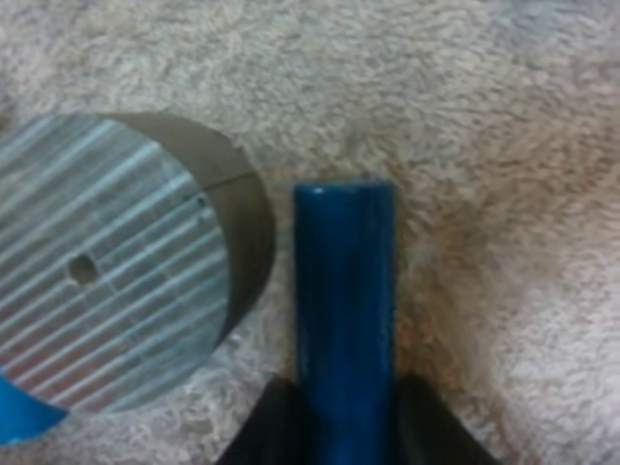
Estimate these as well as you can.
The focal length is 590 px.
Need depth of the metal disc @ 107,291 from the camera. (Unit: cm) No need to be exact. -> Roughly 9 cm.
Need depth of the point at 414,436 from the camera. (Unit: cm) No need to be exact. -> Roughly 8 cm.
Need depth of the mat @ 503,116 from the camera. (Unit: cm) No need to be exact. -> Roughly 11 cm.
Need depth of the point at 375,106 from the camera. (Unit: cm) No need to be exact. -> Roughly 11 cm.
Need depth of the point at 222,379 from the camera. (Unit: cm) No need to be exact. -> Roughly 13 cm.
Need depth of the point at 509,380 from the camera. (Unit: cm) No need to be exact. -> Roughly 12 cm.
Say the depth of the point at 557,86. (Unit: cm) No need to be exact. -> The point at 557,86 sits about 10 cm away.
